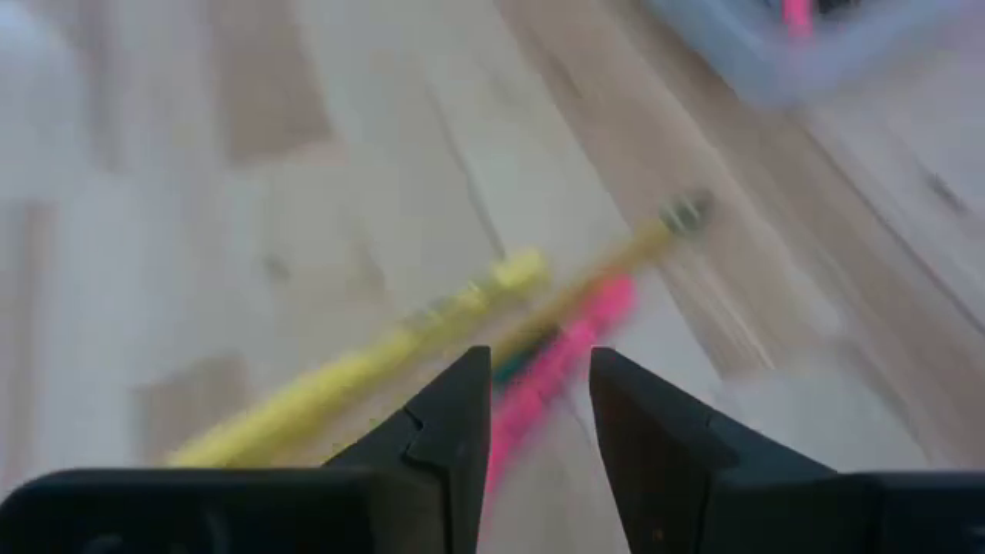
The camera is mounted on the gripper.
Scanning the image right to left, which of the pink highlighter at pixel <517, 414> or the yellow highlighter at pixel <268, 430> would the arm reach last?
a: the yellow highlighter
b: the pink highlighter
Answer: a
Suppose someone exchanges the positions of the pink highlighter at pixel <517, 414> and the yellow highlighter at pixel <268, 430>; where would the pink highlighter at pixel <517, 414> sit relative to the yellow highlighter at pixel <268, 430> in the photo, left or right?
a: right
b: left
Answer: b
